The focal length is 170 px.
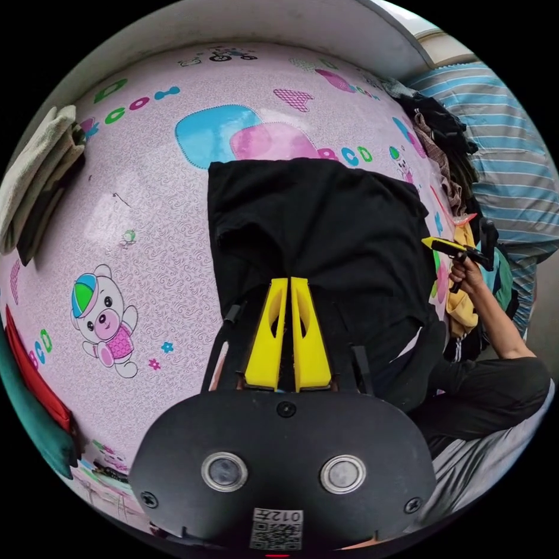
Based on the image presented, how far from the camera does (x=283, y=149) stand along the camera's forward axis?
0.632ft

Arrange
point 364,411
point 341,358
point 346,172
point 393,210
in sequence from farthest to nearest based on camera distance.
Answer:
point 393,210
point 346,172
point 341,358
point 364,411

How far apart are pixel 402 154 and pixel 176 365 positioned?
0.658 metres

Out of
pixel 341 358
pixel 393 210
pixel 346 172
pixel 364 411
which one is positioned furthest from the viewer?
pixel 393 210

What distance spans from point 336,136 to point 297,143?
97 mm

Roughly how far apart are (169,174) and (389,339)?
0.419 m

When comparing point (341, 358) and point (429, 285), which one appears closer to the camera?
point (341, 358)

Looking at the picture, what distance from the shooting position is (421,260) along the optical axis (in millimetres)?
294

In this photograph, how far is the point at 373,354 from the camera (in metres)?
0.246

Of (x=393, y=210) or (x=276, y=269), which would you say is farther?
(x=393, y=210)

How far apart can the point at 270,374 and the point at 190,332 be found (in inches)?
5.29

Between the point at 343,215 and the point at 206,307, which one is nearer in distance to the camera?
the point at 206,307

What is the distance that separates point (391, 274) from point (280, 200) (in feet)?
0.710

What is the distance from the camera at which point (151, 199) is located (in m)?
0.142

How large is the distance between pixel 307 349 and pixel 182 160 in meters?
0.229

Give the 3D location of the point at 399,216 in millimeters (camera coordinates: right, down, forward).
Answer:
(230, -123, 259)

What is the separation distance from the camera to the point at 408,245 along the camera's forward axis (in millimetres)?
265

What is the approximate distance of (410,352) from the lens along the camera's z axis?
295mm

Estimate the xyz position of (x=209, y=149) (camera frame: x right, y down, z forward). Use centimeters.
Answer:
(-8.6, -16.0, 16.1)

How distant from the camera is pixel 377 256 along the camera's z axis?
234mm

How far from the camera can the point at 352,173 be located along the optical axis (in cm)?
21.1

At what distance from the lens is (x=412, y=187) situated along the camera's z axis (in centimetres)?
28.5

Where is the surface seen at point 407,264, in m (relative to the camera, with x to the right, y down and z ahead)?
(0.244, -0.030, 0.266)
